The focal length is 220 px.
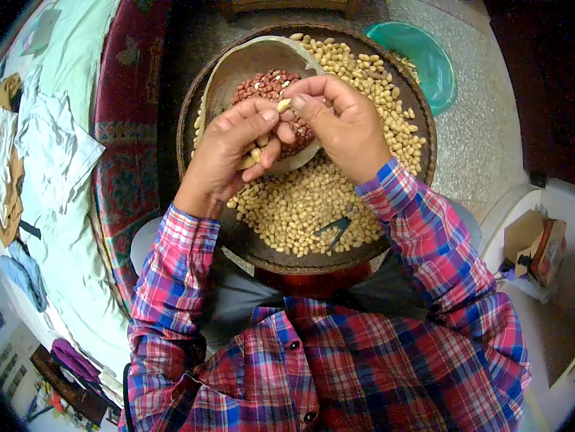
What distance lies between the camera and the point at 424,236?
0.19 m

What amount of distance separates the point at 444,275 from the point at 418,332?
7.3 centimetres

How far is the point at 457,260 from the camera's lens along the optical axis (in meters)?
0.19

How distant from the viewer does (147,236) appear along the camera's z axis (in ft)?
0.98

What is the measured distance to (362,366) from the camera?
180mm

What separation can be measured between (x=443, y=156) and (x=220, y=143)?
0.80 m

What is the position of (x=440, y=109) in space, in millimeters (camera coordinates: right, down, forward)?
(352, -251, 377)

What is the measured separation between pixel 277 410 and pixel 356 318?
6.51 inches

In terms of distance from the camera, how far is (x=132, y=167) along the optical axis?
32.1 centimetres

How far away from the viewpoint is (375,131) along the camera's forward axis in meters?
0.18

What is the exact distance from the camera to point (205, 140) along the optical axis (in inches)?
7.75

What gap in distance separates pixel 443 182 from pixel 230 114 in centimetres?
79.2

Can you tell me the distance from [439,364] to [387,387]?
0.199 ft

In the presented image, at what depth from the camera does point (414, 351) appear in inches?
7.09

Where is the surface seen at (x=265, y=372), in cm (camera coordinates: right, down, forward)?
(-2.5, 17.0, 19.5)

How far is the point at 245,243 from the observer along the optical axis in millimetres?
435

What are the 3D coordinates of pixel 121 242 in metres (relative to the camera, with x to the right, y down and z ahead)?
(-0.285, 0.044, 0.295)
